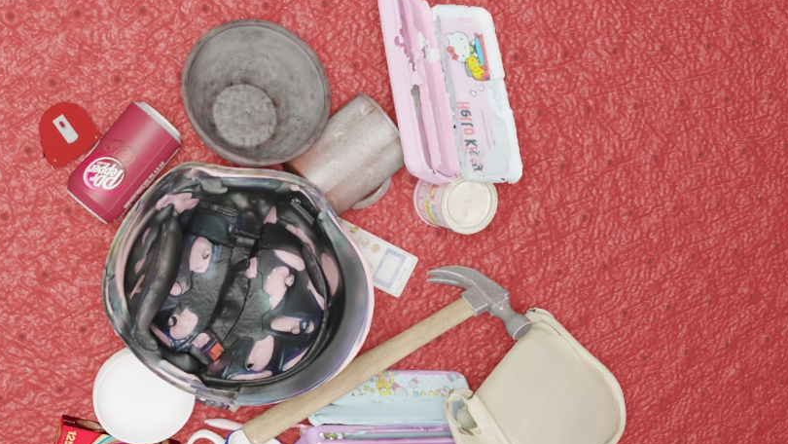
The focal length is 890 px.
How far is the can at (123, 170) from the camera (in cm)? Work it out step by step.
Endpoints: (163, 116), (85, 209)
Actual span ≈ 11.9 cm
Span in pixels = sqrt((163 - 85)^2 + (209 - 116)^2) = 121 px
Depth = focal length * actual span / span in pixels = 890 * 11.9 / 121 = 87.5 cm
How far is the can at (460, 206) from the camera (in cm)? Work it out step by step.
Endpoints: (412, 198), (497, 210)
Actual span ≈ 9.2 cm
Span in pixels = sqrt((497 - 412)^2 + (210 - 198)^2) = 86 px
Depth = focal length * actual span / span in pixels = 890 * 9.2 / 86 = 95.2 cm
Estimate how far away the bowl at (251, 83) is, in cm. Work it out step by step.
Endpoints: (181, 92), (329, 92)
Actual span ≈ 14.6 cm
Span in pixels = 329 - 181 = 148 px
Depth = focal length * actual span / span in pixels = 890 * 14.6 / 148 = 87.8 cm
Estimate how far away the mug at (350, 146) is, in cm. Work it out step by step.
Endpoints: (391, 119), (320, 191)
Actual span ≈ 10.5 cm
Span in pixels = sqrt((391 - 320)^2 + (191 - 119)^2) = 101 px
Depth = focal length * actual span / span in pixels = 890 * 10.5 / 101 = 92.5 cm
